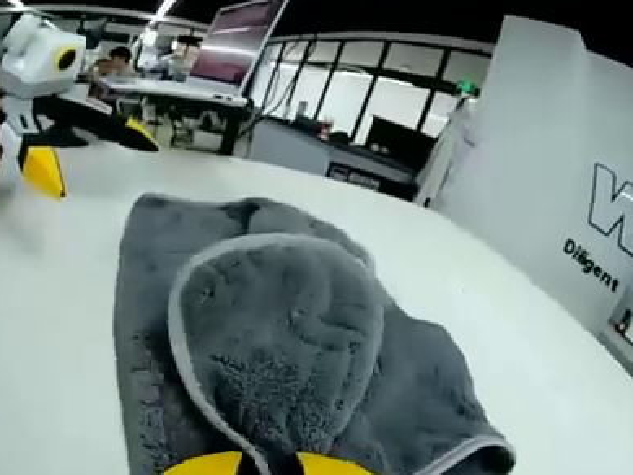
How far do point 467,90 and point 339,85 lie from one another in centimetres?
215.5

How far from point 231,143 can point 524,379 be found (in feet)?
2.557

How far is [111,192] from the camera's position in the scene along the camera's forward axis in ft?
1.133

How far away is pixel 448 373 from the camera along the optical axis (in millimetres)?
210

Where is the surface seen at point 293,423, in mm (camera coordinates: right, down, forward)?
(-7, 70, 116)

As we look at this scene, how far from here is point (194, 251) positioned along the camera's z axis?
0.248 m

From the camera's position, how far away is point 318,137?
2.476 meters

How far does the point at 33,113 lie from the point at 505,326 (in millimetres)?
610

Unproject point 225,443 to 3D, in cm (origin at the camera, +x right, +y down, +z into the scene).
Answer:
(-3.4, 8.1, 11.5)

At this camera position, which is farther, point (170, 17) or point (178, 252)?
point (170, 17)

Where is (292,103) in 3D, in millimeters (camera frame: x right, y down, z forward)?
(-358, -2409, 5813)

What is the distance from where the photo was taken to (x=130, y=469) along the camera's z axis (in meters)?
0.099

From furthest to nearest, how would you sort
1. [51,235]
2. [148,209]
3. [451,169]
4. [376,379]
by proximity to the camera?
[451,169] > [148,209] > [51,235] > [376,379]

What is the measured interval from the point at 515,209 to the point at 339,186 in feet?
7.051

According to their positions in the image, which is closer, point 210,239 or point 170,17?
point 210,239

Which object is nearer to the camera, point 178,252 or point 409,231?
point 178,252

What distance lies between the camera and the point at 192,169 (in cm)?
54.2

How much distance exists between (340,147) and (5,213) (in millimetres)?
2377

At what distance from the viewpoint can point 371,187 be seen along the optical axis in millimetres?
2607

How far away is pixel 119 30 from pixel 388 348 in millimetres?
7416

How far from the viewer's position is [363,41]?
4.529 meters

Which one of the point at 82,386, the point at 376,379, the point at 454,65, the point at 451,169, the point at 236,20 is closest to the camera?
the point at 82,386

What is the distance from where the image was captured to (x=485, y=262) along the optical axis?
0.771m
